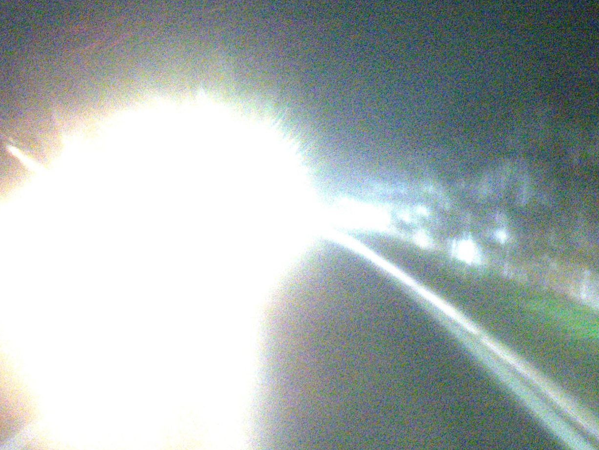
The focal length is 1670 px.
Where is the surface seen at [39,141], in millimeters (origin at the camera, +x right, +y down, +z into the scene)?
(-6794, -2163, 43894)

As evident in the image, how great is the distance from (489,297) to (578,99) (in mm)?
2867

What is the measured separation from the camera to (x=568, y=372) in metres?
13.1

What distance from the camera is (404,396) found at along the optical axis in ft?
41.2

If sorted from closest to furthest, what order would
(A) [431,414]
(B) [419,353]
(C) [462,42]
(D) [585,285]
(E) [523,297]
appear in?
1. (A) [431,414]
2. (B) [419,353]
3. (D) [585,285]
4. (E) [523,297]
5. (C) [462,42]

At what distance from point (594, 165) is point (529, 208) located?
5.51m

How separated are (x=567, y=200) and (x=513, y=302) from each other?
176 cm

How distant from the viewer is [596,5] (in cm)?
4395

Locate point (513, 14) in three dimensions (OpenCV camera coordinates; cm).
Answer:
(654, -637, 5076)

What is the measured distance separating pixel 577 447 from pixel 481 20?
141 feet

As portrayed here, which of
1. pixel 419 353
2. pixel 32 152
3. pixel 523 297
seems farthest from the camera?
pixel 32 152

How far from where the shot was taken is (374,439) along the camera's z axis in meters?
10.4

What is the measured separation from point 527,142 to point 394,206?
88.1 feet

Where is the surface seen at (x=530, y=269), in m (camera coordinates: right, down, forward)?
(3.35, 0.63, 24.16)

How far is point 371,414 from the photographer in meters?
11.3

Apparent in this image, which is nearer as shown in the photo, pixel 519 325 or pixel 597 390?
pixel 597 390

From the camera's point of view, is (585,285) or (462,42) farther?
(462,42)

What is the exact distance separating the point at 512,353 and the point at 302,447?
6.04 m

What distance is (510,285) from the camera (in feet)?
76.0

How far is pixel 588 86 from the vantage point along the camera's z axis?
21.0 meters

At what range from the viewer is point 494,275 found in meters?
26.4

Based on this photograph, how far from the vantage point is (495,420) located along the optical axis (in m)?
10.8

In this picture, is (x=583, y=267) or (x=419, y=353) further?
(x=583, y=267)
